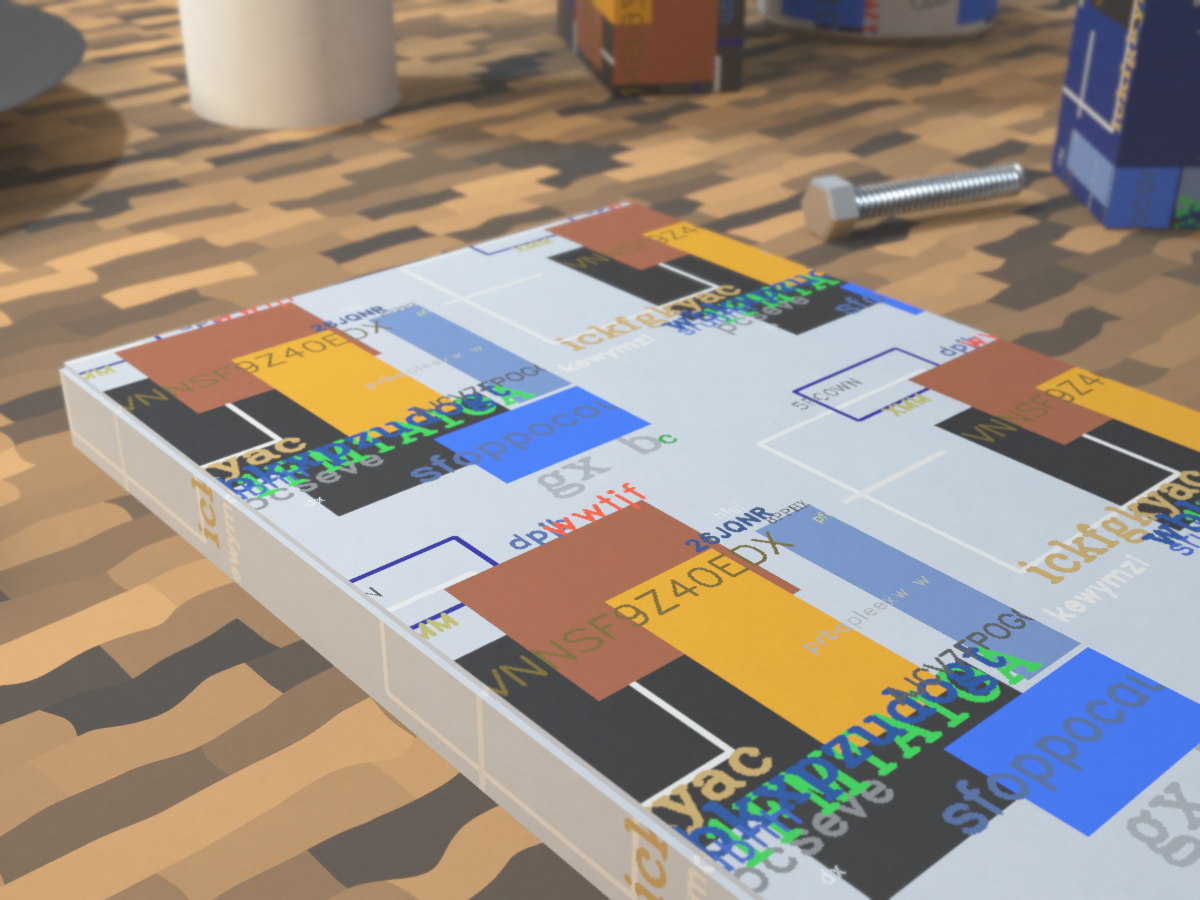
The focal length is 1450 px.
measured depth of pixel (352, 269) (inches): 12
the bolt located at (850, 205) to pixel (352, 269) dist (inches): 4
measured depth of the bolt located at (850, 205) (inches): 13
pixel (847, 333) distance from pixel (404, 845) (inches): 5
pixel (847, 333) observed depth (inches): 10
